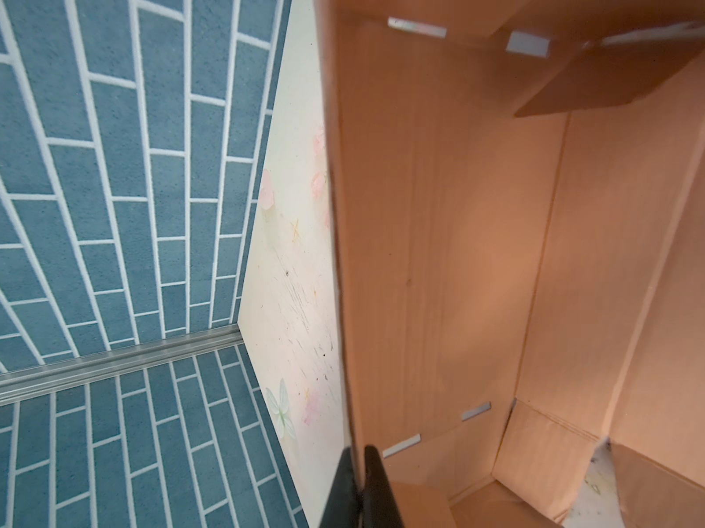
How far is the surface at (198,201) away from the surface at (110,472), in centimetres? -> I get 40.8 centimetres.
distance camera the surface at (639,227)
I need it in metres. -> Looks like 0.111 metres.
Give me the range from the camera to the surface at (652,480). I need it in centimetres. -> 11.0 centimetres.
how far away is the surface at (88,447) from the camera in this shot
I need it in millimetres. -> The camera is 449 millimetres from the surface at (88,447).
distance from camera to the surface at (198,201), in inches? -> The camera is 16.6 inches from the surface at (198,201).
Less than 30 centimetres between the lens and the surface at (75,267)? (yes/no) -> No.
